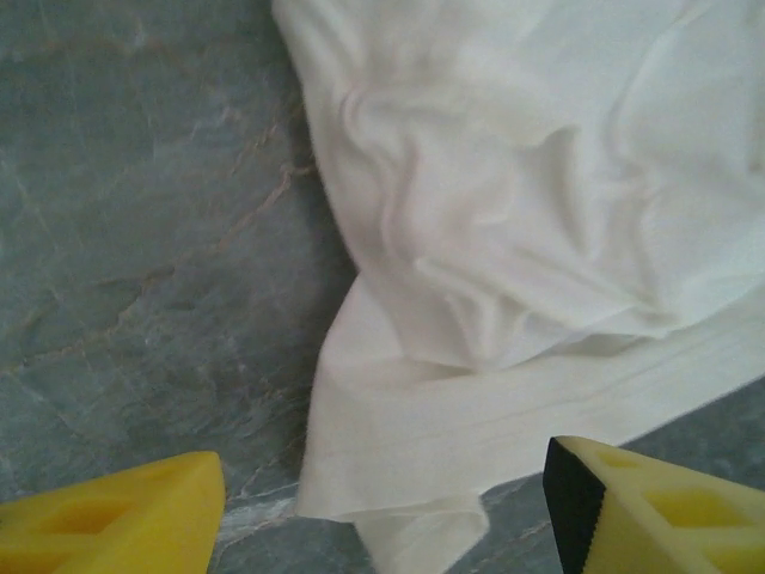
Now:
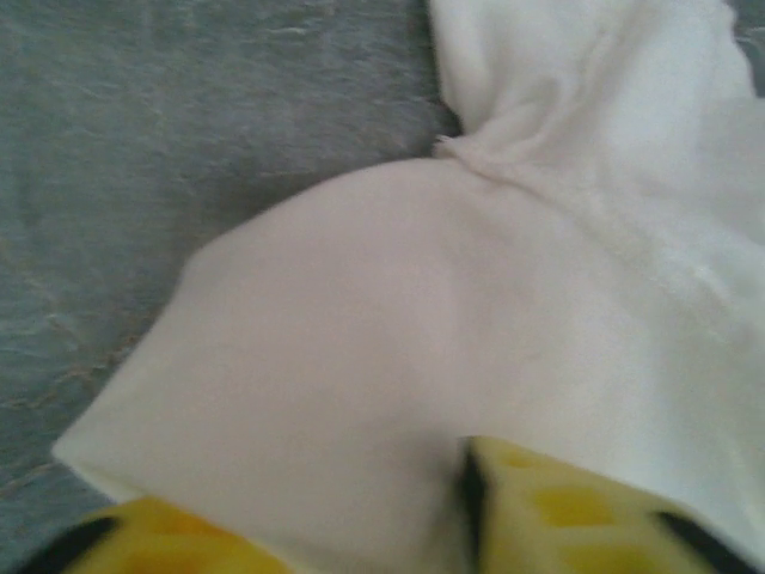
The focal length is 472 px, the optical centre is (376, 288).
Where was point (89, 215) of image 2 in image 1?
[231, 43]
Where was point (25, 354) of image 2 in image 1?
[217, 139]
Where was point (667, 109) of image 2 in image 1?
out of view
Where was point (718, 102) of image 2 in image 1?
out of view
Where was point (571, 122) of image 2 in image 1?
out of view
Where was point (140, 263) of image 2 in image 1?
[268, 69]
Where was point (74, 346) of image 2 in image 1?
[244, 129]
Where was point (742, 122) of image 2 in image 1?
out of view
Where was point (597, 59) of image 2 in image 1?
out of view
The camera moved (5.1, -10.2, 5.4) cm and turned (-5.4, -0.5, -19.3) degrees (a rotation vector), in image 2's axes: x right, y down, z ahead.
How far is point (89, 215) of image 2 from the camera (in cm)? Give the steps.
In image 1: (231, 43)
Lens distortion: small
Corrected for the turn = (231, 43) rotated by (5.4, 0.5, 19.3) degrees = (329, -52)
Shift in y = -52 - 215 = -267 px
Pixels from centre = -52 - 288 = -340 px
Depth = (focal length * move down - pixels from centre * move ahead) / shift = (472 * (-10.2) - (-340) * 5.4) / (-267) = (-4814.4 - (-1836)) / (-267) = -2978.4 / (-267) = 11.2 cm
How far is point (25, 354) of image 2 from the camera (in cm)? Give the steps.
In image 1: (217, 139)
Lens distortion: small
Corrected for the turn = (217, 139) rotated by (5.4, 0.5, 19.3) degrees = (283, 44)
Shift in y = 44 - 354 = -310 px
Pixels from centre = 44 - 288 = -244 px
Depth = (focal length * move down - pixels from centre * move ahead) / shift = (472 * (-10.2) - (-244) * 5.4) / (-310) = (-4814.4 - (-1317.6)) / (-310) = -3496.8 / (-310) = 11.3 cm
